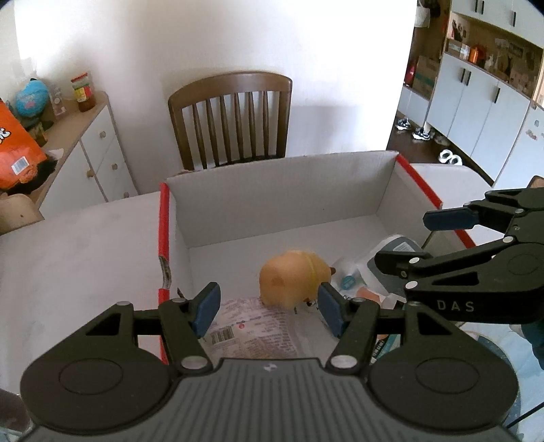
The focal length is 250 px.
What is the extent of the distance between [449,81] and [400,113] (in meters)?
0.813

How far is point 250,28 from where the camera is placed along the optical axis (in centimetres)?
68.4

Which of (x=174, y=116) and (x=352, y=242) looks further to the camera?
(x=174, y=116)

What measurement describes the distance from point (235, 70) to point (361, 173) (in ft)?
2.476

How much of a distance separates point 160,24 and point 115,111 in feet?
1.204

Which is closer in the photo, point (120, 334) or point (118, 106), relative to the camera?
point (120, 334)

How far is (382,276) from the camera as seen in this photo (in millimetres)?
247

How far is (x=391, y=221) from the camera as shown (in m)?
0.319

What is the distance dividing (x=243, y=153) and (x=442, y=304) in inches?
38.86

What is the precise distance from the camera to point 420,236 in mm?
263

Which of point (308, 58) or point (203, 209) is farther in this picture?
point (308, 58)

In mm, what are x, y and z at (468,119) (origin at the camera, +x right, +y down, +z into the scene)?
(1726, -933, 1557)

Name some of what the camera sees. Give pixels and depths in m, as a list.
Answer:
- printed bag (252,323): 0.206 m
- box (272,184): 0.270 m
- white desk (78,245): 0.307 m
- yellow plush toy (292,282): 0.197 m

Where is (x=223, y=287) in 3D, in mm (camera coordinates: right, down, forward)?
(-51, 67, 276)

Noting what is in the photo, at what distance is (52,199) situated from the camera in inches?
15.21

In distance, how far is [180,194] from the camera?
24.7 centimetres

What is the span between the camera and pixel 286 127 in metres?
0.949

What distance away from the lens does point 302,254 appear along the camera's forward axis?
21.5 centimetres
